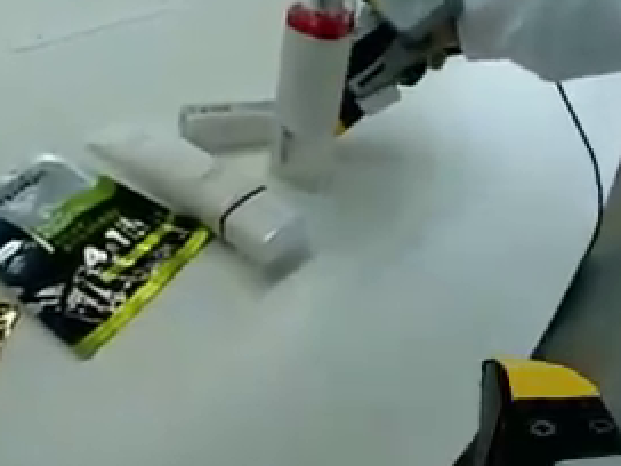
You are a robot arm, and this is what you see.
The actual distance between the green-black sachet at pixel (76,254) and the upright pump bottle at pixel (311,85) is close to 19 centimetres.
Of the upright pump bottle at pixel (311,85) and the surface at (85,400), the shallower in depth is the surface at (85,400).
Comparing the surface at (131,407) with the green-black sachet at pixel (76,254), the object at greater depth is the green-black sachet at pixel (76,254).
